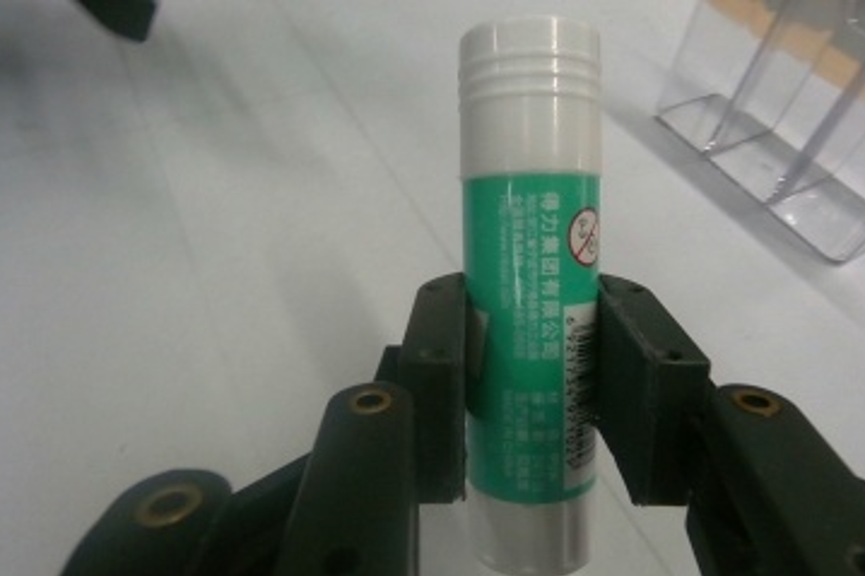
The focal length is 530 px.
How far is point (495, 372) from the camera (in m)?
0.091
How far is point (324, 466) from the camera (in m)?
0.058
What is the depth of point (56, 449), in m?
0.157
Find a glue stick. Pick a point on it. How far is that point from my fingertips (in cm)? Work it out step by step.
Where the fingertips would meet: at (524, 319), depth ≈ 11.2 cm
Glue stick: at (528, 56), depth ≈ 8.5 cm
Forward = object depth − fingertip depth = 8.5 − 11.2 = -2.7 cm
Right of the fingertips ≈ -0.1 cm
Down from the fingertips ≈ -4.4 cm
Distance = √(forward² + right² + down²) = √((-2.7)² + (-0.1)² + (-4.4)²) = 5.2 cm
